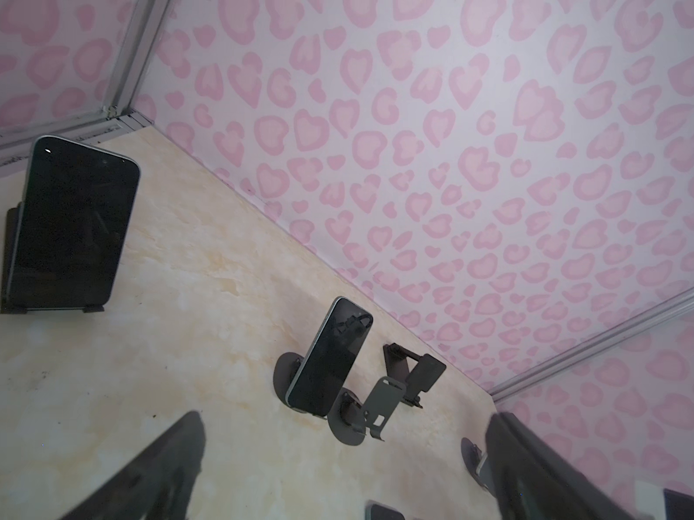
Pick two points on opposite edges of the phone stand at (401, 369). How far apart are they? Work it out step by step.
True size ≈ 10.3 cm
Edge pixels: (385, 359), (430, 387)
Size in pixels = sqrt((430 - 385)^2 + (387 - 359)^2) = 53 px
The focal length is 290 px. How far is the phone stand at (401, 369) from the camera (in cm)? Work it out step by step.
Distance from the camera = focal length * true size / size in pixels = 290 * 10.3 / 53 = 56.4 cm
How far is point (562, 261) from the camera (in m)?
0.701
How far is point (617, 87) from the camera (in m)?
0.521
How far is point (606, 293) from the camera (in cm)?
73.7
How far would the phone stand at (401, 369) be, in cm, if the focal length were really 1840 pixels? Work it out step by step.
Distance from the camera = focal length * true size / size in pixels = 1840 * 10.3 / 53 = 357.6 cm
